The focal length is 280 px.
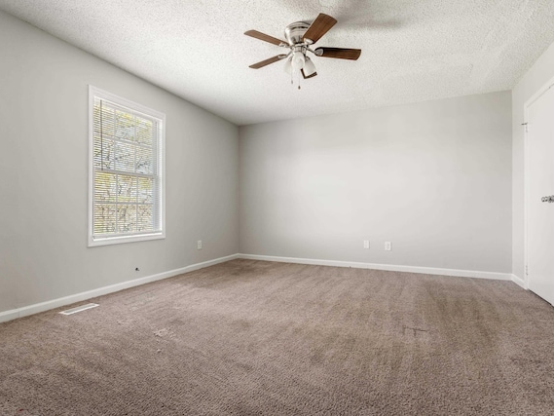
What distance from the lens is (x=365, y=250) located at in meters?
4.44

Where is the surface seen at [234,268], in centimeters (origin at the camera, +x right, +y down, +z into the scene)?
(-68, 96, 449)

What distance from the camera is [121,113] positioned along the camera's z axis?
336cm

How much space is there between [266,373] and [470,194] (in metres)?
3.75

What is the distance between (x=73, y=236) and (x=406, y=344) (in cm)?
314

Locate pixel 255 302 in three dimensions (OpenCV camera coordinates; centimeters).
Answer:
(-21, 95, 283)

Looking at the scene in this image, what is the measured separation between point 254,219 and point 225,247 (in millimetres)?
755

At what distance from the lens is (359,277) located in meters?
3.85

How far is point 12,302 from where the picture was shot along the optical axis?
2.42 m

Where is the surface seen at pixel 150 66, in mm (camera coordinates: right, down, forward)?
(-1423, -1593, 3208)

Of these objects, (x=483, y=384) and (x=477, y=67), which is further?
(x=477, y=67)

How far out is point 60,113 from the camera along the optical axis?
276 cm

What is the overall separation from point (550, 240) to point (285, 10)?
3.22 m

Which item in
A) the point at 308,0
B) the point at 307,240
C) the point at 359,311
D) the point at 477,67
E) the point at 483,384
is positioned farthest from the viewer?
the point at 307,240

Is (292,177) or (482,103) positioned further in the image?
(292,177)

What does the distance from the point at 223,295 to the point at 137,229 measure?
1.44m

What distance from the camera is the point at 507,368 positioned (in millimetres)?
1564

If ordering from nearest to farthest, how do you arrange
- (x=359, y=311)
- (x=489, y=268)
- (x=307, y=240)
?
(x=359, y=311), (x=489, y=268), (x=307, y=240)

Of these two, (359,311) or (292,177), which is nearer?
(359,311)

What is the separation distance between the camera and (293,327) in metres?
2.20

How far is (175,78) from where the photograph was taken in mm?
3491

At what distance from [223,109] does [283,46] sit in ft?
7.75

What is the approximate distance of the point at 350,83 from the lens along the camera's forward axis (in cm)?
352
